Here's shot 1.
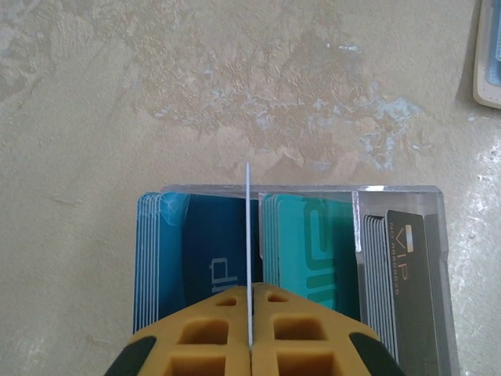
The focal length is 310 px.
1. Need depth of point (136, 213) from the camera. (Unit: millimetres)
165
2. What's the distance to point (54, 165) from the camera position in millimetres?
174
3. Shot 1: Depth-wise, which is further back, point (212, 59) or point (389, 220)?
point (212, 59)
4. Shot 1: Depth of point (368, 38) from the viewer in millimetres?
172
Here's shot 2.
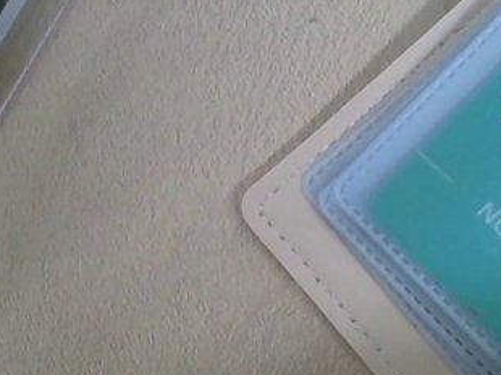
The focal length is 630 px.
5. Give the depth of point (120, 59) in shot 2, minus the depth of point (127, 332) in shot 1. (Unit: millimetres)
-36
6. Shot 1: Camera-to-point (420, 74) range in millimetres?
166
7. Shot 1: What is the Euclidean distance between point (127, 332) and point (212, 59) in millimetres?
156
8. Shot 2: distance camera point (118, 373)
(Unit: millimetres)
114
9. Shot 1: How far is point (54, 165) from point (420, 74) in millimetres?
212
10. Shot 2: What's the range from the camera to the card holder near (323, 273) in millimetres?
111
